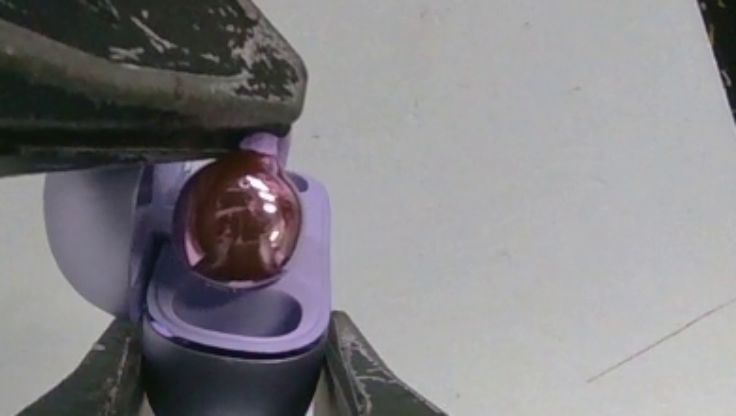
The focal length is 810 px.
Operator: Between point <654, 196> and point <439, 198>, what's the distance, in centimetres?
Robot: 8 cm
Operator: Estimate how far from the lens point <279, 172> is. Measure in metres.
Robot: 0.11 m
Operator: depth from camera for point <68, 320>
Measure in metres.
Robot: 0.39 m
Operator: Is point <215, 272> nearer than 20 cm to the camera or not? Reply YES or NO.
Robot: YES
